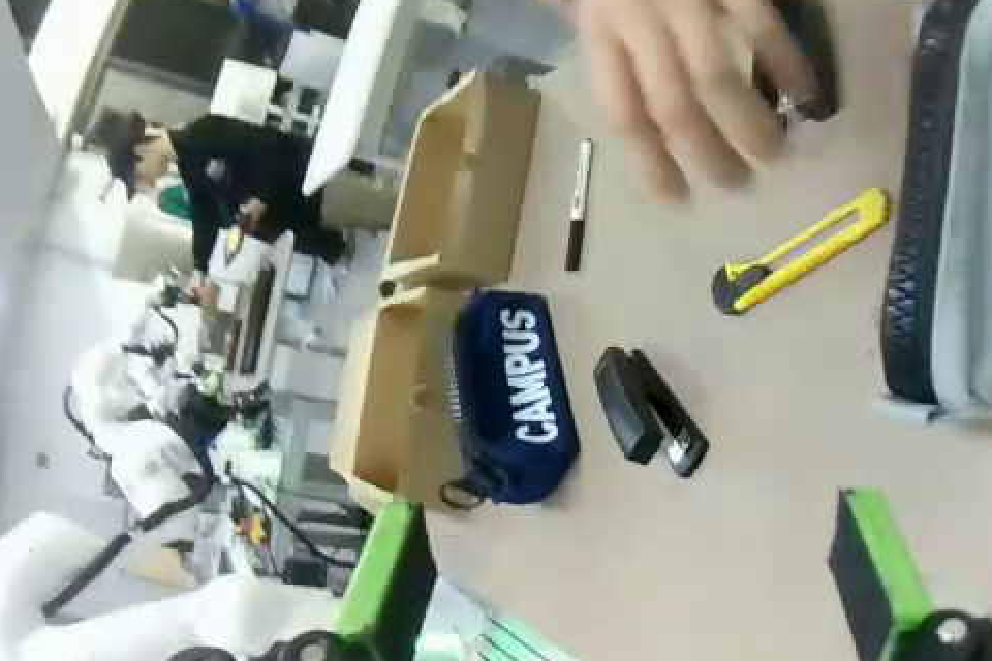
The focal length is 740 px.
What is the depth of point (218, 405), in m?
1.102
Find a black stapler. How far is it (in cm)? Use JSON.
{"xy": [643, 412], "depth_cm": 50.9}
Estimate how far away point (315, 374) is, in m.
2.980
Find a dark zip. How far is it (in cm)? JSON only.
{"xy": [937, 60], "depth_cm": 29.3}
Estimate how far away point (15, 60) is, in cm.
337.4
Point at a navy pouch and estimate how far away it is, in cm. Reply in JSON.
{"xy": [511, 407], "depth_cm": 65.9}
